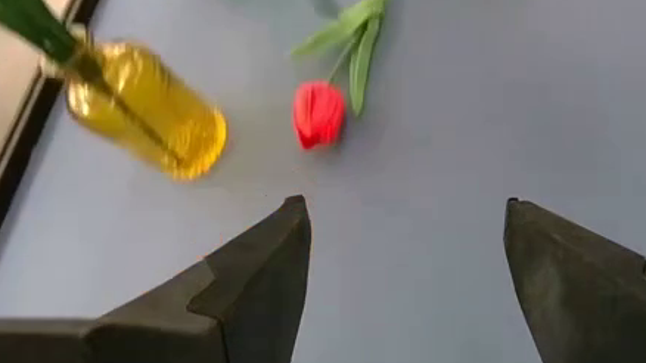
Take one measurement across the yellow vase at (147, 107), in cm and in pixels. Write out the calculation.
Physical span ≈ 5.8 cm
Edge pixels: (125, 146), (169, 69)
Span in pixels = sqrt((169 - 125)^2 + (146 - 69)^2) = 89 px
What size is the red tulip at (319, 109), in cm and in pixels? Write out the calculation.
Physical span ≈ 4.2 cm
Edge pixels: (319, 81), (319, 143)
Span in pixels = 143 - 81 = 62 px
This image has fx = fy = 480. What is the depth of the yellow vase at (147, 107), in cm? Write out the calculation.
Depth = focal length * physical span / span in pixels = 480 * 5.8 / 89 = 31.3 cm
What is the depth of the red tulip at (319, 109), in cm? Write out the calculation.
Depth = focal length * physical span / span in pixels = 480 * 4.2 / 62 = 32.5 cm
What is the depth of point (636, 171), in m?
0.267
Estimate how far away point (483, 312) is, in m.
0.259
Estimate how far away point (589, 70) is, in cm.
30.3
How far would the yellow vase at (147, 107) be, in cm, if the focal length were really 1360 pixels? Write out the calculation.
Depth = focal length * physical span / span in pixels = 1360 * 5.8 / 89 = 88.6 cm
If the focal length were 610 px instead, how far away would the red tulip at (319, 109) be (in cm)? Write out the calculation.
Depth = focal length * physical span / span in pixels = 610 * 4.2 / 62 = 41.3 cm
